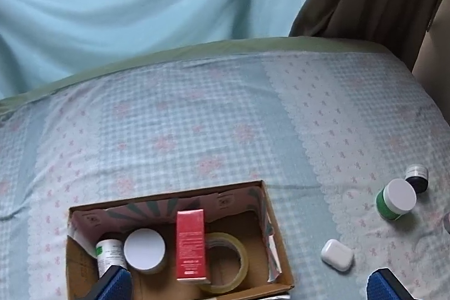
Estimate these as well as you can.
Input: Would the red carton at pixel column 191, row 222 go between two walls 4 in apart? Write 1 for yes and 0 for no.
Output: 1
